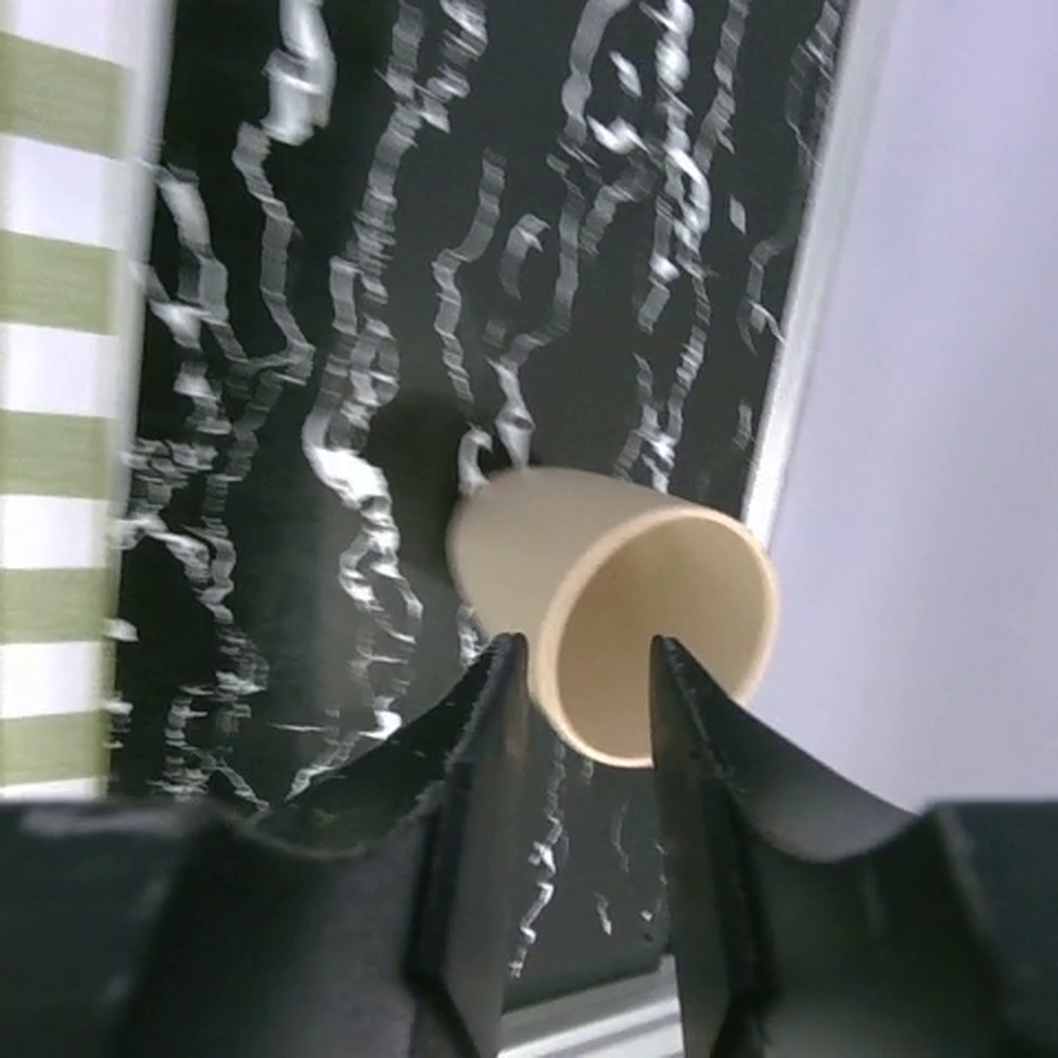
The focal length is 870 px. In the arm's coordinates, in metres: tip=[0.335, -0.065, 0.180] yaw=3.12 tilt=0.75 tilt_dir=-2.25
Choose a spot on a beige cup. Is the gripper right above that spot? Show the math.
Beige cup: at (589, 563)
Spot straight below the gripper: (337, 468)
Offset right in the picture ≈ 0.038 m
Offset up in the picture ≈ -0.010 m
Picture right, in the arm's axes = (cos(yaw), sin(yaw)) = (cos(3.12), sin(3.12)) = (-1.000, 0.022)
Picture up, in the arm's axes = (-sin(yaw), cos(yaw)) = (-0.022, -1.000)
Move = offset right * picture right + offset up * picture up = 0.038 * (-1.000, 0.022) + (-0.010) * (-0.022, -1.000) = (-0.038, 0.011) m
Goal = tip + move = (0.335, -0.065) + (-0.038, 0.011) = (0.297, -0.054) m
Distance to move = sqrt((-0.038)^2 + 0.011^2) = 0.040 m
Lined up (within 0.02 m)? 0.040 >= 0.02, so no
